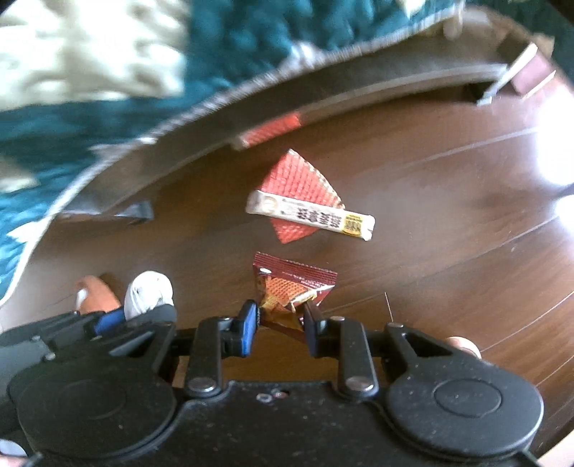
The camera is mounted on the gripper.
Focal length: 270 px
- What depth would a depth sensor at the camera report for the surface at <412, 162>? Use centimetres. A rough figure will do. Don't use digits.
- thirty-one centimetres
- What's the depth to the surface at <453, 194>? Use centimetres. A rough figure will do. Don't use digits.
- thirty centimetres
- Kindly provide the distance between the surface at <221, 192> and the surface at <245, 373>. Use centimetres. A rough figure will do. Don't use digits.
- twenty-six centimetres
- distance from the surface at <277, 420> to the surface at <238, 367>? Use centimetres. A rough figure will do. Don't use digits.
- thirty-five centimetres
- More than 2 centimetres between the camera and the surface at <277, 420>? Yes or no?
- yes
